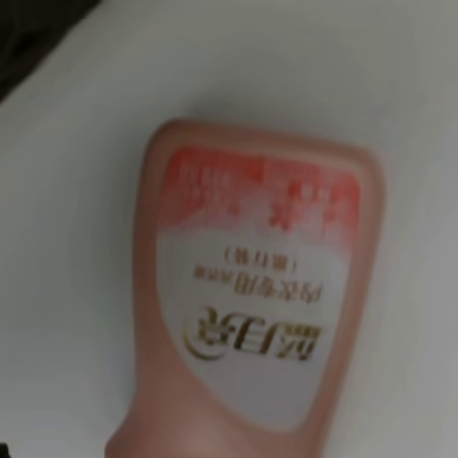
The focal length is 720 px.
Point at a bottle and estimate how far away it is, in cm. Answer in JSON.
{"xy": [257, 224], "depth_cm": 14.7}
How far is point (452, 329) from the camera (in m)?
0.179
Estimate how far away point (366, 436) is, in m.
0.185
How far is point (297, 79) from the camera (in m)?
0.174
